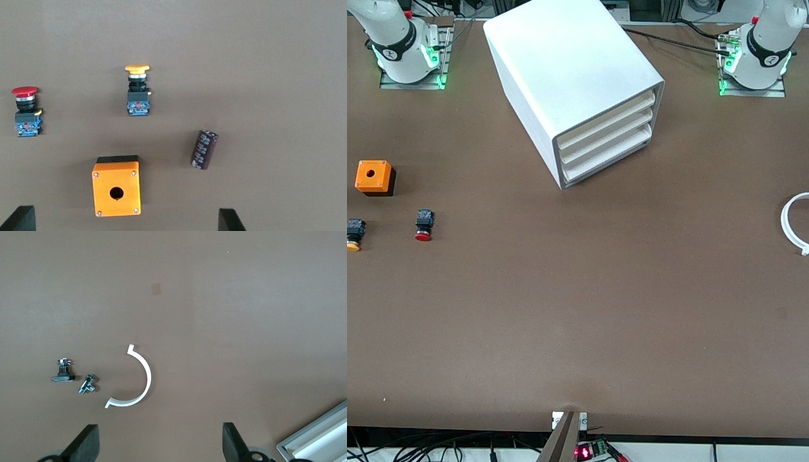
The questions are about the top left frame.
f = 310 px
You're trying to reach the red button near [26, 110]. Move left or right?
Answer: left
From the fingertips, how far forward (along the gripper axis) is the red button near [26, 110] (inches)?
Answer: 13.3 in
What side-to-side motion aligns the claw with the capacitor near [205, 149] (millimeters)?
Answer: right by 105 mm
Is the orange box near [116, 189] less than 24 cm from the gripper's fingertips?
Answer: nope
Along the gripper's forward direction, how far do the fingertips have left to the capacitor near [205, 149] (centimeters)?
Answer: 34.2 cm
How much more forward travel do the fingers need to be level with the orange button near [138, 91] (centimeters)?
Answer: 34.0 cm
